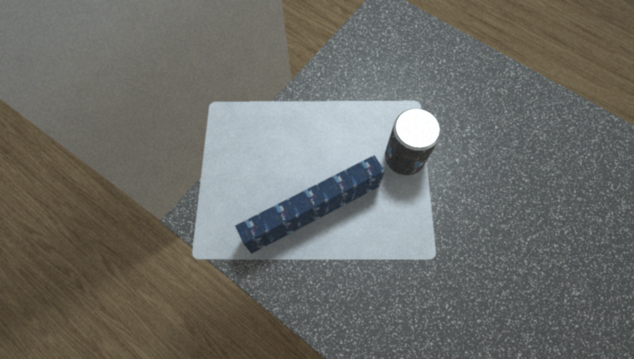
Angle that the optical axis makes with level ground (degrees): 68
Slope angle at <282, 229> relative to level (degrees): 90
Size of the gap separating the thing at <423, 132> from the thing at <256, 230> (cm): 3
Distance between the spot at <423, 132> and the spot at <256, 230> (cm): 30
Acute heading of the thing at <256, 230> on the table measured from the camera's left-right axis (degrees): 28
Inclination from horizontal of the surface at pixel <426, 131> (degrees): 0
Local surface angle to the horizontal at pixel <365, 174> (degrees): 1
